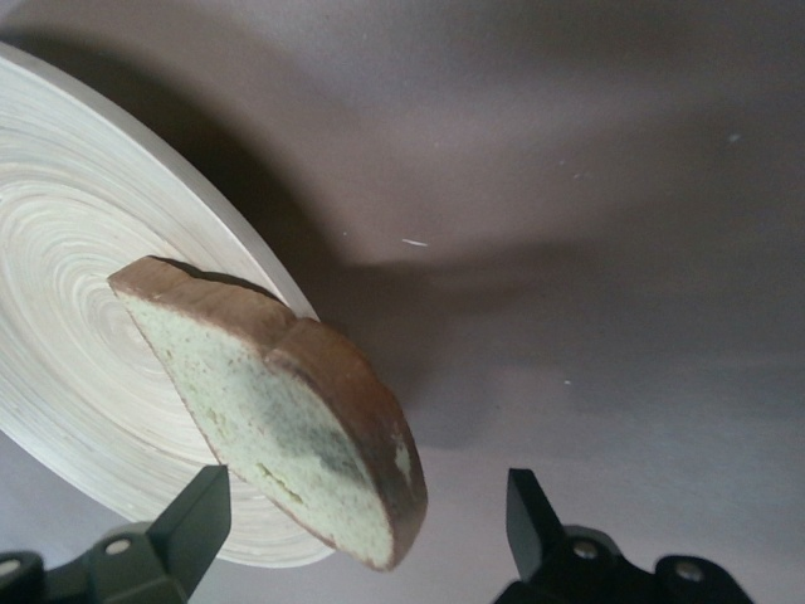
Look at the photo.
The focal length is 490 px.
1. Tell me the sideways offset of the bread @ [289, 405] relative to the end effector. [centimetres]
2.6 to the left
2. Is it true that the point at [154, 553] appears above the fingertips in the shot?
no
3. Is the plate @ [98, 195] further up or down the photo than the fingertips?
up
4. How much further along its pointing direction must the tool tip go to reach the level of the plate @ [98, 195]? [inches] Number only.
2.1
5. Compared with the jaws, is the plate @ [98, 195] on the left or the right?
left
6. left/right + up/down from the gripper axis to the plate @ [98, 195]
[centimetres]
11.9 to the left / 10.0 up
